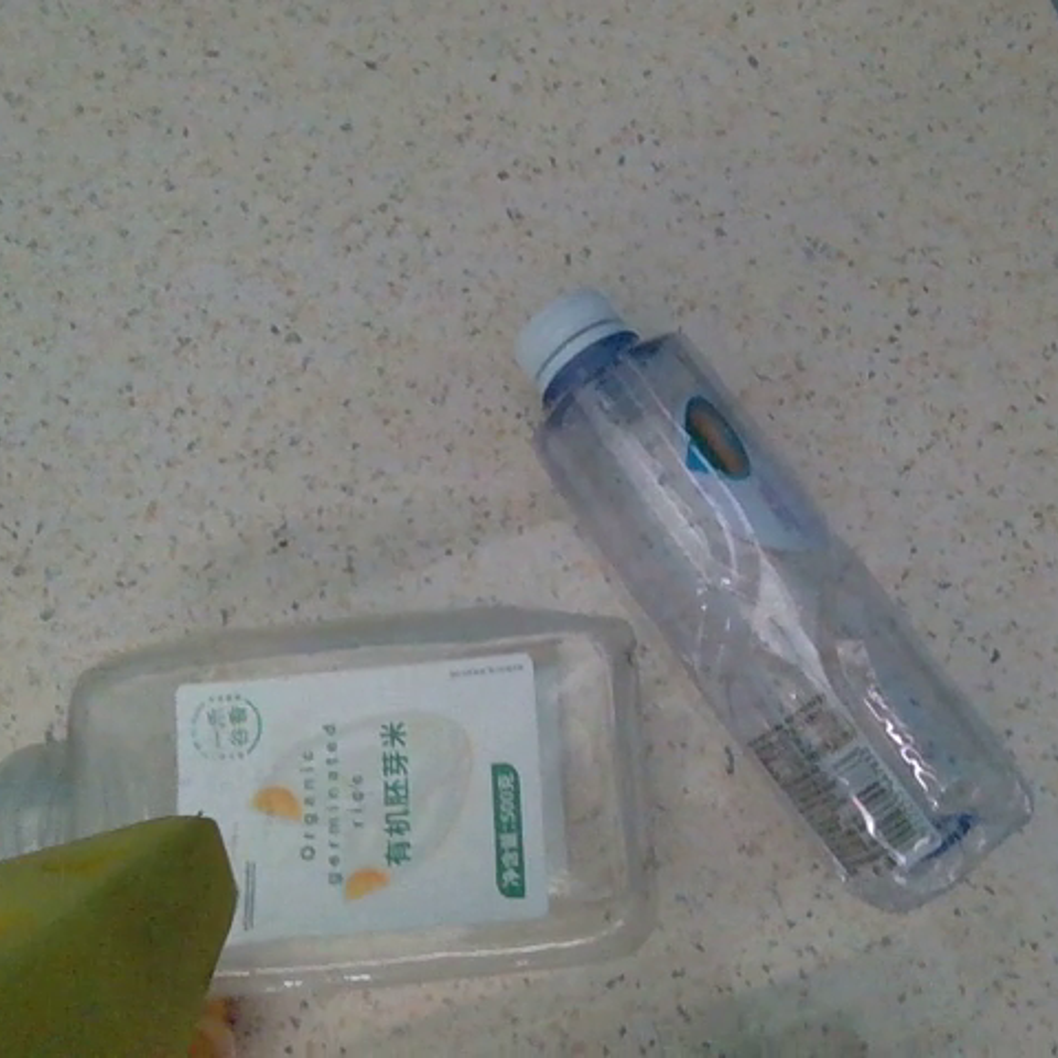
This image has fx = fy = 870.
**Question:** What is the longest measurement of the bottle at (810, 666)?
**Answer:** I'd guess 17.9 cm.

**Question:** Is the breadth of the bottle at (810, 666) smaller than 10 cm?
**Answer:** yep

